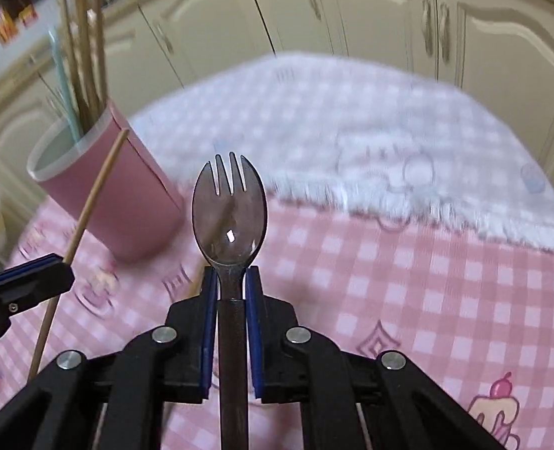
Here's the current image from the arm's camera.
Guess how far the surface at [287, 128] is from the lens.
It's about 27.3 centimetres away.

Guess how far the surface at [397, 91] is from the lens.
It's about 26.2 centimetres away.

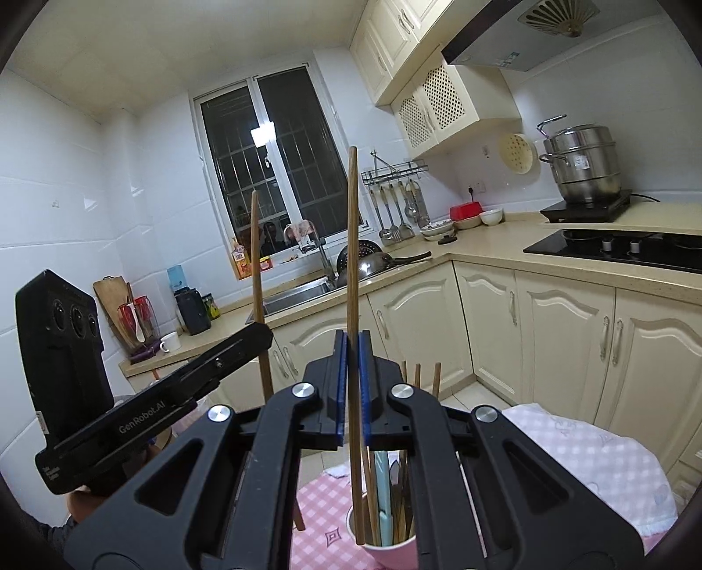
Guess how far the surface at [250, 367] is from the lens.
It's about 106.3 centimetres away.

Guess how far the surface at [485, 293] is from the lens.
It's about 102.6 centimetres away.

